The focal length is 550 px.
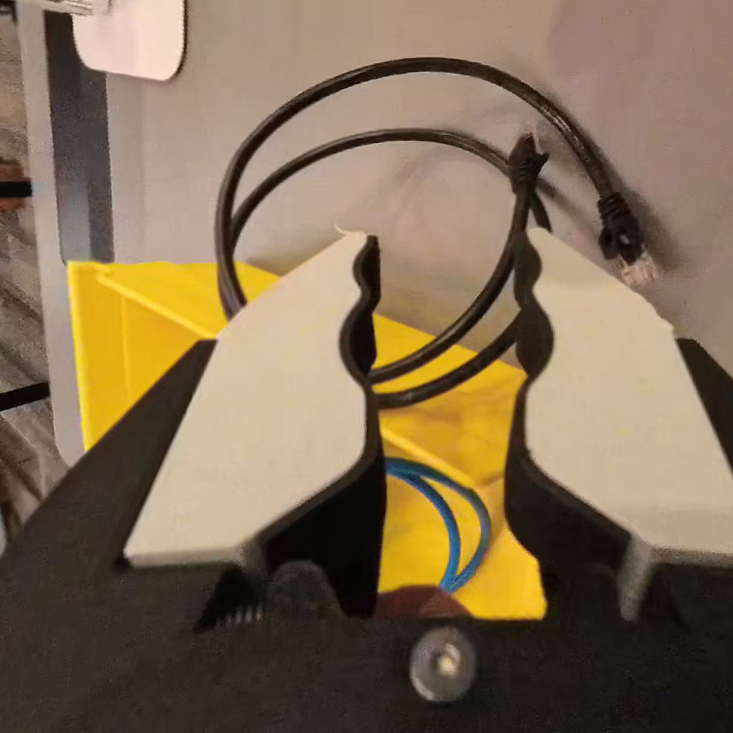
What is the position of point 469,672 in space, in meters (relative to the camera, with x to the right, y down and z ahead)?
(0.010, 0.026, 0.053)

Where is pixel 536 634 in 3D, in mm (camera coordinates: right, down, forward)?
(16, 24, 54)

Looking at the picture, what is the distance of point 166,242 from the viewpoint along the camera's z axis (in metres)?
0.47

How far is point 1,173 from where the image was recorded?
2.48m

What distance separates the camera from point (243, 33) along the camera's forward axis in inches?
13.31

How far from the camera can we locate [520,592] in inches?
12.00

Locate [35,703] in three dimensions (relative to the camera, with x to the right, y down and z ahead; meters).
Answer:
(-0.029, 0.029, 0.061)

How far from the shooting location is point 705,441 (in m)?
0.07

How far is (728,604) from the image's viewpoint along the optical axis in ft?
0.18

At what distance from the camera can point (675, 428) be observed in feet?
0.24

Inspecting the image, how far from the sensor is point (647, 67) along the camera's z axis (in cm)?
18.4

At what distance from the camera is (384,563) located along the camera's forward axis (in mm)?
379
